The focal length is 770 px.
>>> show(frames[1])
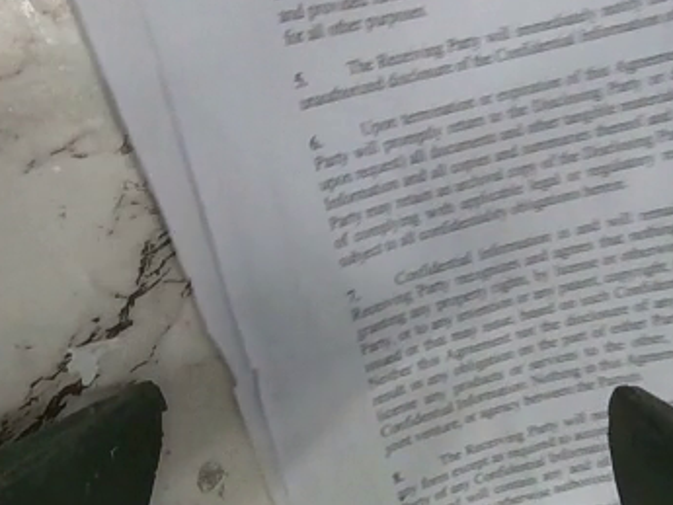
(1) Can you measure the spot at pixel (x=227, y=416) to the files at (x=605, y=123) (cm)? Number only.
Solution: 11.2
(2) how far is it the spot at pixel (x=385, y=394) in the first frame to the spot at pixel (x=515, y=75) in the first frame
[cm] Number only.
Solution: 8.1
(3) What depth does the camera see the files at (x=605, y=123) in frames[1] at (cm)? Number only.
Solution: 18.2
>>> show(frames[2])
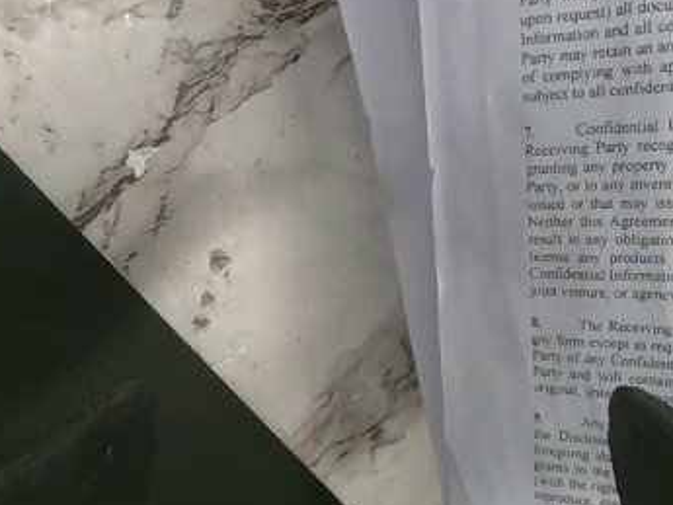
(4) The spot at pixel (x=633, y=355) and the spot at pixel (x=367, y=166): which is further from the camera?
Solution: spot at pixel (x=367, y=166)
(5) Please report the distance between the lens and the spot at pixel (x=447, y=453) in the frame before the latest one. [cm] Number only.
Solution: 19.1
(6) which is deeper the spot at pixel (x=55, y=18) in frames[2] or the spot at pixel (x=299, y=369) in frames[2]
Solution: spot at pixel (x=299, y=369) in frames[2]
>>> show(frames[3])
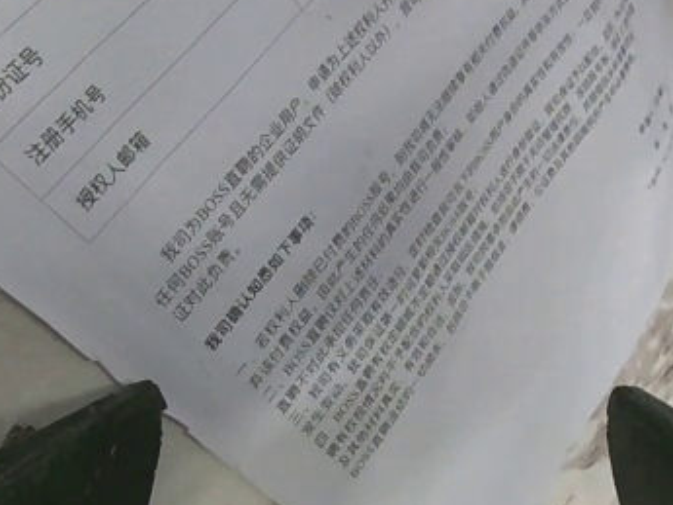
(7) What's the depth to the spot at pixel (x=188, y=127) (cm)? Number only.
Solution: 15.6
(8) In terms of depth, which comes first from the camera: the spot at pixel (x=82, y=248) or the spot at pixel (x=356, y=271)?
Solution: spot at pixel (x=82, y=248)
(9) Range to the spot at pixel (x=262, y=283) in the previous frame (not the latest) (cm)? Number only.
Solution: 24.0
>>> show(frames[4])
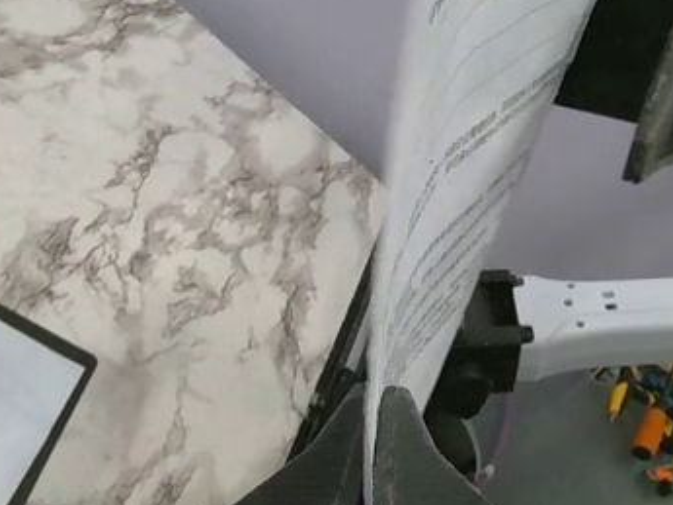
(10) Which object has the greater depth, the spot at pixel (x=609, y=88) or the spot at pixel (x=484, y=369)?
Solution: spot at pixel (x=484, y=369)
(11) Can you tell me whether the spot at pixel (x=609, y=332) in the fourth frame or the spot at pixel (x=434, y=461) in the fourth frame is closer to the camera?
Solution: spot at pixel (x=434, y=461) in the fourth frame
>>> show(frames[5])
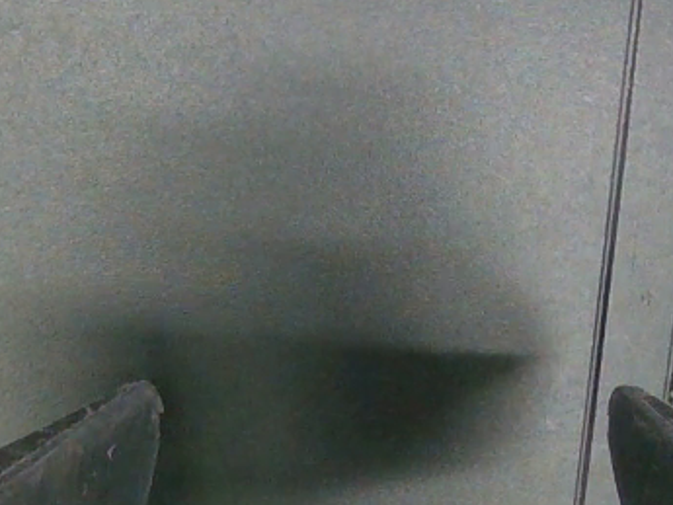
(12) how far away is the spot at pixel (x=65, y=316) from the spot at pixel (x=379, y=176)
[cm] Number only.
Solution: 6.6
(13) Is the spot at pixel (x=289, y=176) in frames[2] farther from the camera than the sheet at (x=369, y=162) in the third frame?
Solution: yes
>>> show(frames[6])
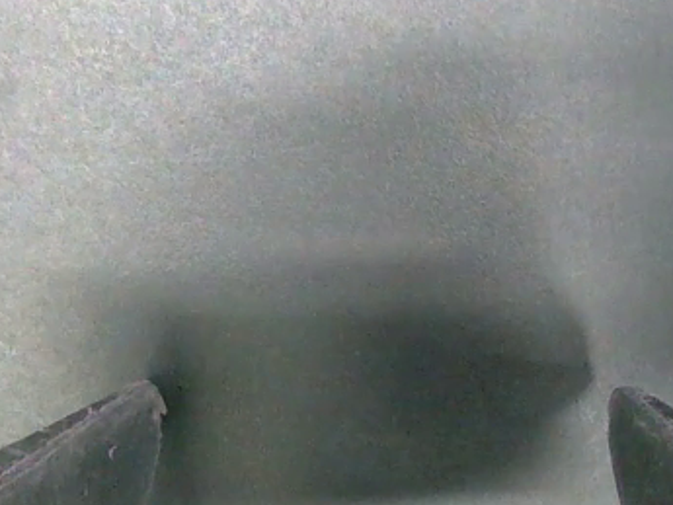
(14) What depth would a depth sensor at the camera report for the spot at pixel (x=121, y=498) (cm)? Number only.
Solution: 13.3
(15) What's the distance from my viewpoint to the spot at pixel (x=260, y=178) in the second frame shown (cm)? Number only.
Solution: 23.6
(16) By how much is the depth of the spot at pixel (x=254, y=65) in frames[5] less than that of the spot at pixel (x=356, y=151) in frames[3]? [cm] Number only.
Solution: 3.6
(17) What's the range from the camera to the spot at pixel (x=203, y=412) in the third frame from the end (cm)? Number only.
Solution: 50.8
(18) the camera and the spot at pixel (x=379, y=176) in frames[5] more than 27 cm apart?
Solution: no
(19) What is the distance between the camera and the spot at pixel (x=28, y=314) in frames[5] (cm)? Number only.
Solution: 15.0
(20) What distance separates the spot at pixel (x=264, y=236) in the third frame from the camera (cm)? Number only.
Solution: 16.9
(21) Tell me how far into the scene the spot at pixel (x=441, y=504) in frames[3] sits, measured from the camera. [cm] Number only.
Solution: 21.3
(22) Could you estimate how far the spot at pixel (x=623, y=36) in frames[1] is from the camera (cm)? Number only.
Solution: 17.9
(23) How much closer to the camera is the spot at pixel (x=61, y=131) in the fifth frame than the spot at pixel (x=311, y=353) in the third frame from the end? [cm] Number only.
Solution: 45.2
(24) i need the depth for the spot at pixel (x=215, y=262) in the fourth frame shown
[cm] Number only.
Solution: 59.2
